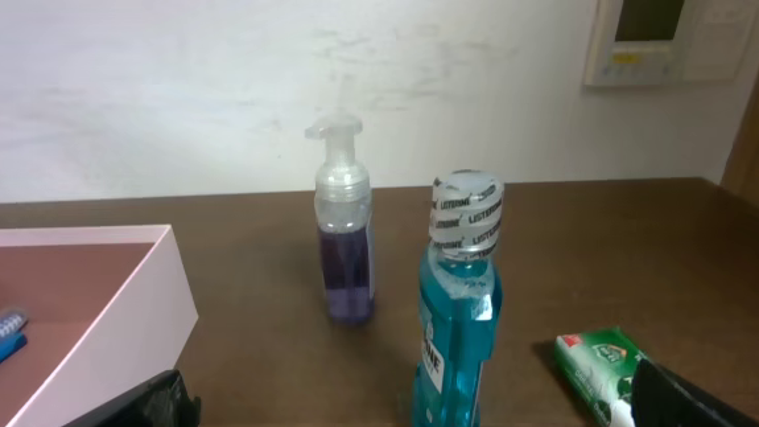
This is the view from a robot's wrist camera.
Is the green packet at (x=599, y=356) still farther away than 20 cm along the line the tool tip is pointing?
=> No
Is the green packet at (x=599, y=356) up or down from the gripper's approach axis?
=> Down
